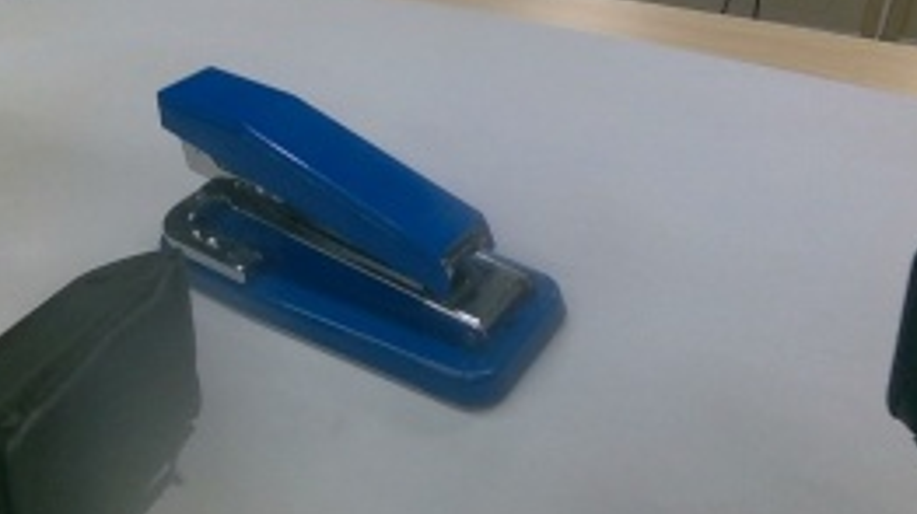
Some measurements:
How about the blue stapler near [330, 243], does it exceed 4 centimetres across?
Yes

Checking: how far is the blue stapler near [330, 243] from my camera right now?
Approximately 222 millimetres.

